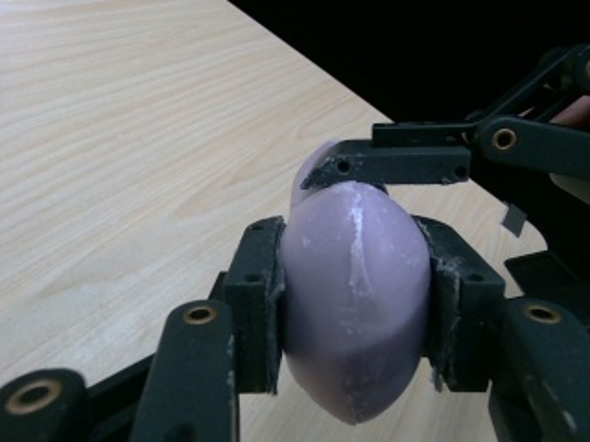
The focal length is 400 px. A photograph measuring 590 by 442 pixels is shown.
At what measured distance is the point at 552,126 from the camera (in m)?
0.09

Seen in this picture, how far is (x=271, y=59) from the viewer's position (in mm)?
436

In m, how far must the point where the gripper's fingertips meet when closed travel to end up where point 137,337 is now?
0.14

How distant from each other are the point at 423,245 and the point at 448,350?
2.2 cm

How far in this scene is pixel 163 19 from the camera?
41.1cm

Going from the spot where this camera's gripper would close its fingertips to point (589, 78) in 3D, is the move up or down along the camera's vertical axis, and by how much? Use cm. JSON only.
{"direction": "up", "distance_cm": 4.1}

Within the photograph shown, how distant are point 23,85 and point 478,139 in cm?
31.3

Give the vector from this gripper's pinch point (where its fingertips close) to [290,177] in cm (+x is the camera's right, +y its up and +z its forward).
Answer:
(-1.8, 4.3, 21.2)

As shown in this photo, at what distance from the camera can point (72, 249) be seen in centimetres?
22.5

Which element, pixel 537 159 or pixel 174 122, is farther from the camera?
pixel 174 122

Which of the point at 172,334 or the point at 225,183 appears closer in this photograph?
the point at 172,334

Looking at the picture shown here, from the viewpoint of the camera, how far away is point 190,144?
1.013ft

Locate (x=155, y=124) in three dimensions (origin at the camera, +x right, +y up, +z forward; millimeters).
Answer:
(-106, 74, 310)

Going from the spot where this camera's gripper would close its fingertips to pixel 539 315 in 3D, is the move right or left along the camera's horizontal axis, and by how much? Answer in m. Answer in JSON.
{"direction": "right", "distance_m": 0.027}

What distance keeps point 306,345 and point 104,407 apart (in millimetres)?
36

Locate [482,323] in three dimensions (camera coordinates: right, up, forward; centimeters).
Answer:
(3.5, -1.9, 7.3)

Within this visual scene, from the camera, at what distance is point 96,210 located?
0.24 metres

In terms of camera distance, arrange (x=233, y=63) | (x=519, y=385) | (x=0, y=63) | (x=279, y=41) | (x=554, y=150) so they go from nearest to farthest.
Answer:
(x=519, y=385) < (x=554, y=150) < (x=0, y=63) < (x=233, y=63) < (x=279, y=41)

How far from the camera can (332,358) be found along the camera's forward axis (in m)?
0.07

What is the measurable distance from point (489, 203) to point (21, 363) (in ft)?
1.32

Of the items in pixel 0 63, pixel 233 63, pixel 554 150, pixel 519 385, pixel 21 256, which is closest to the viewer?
pixel 519 385

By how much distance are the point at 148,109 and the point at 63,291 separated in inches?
6.47

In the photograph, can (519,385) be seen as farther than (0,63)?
No

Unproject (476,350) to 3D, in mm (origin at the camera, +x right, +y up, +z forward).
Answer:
(34, -25, 74)

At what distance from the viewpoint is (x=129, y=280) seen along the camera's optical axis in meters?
0.23

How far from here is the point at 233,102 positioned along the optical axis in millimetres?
362
